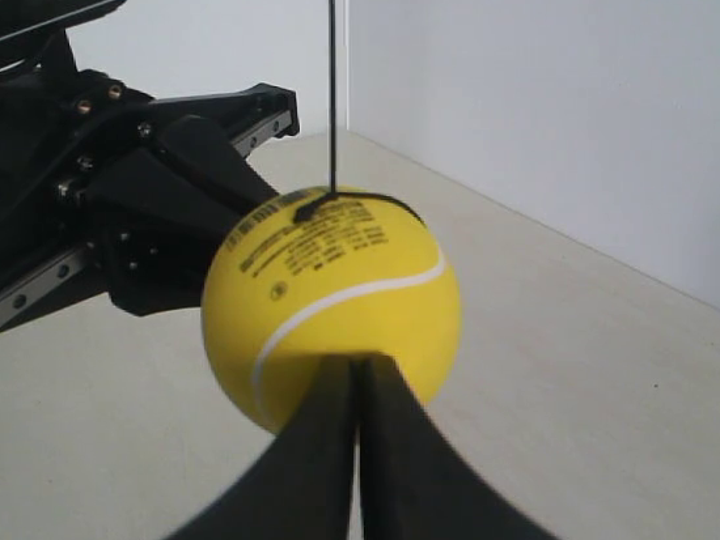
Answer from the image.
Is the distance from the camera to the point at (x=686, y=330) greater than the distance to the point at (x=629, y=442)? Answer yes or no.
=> yes
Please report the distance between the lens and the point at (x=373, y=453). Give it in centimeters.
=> 8.6
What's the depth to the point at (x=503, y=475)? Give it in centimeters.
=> 41.9
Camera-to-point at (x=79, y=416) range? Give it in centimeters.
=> 46.7
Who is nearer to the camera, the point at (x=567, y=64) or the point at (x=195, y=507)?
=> point at (x=195, y=507)
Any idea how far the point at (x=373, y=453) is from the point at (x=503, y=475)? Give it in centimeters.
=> 36.1
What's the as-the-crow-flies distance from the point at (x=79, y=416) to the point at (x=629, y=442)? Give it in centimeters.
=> 37.9
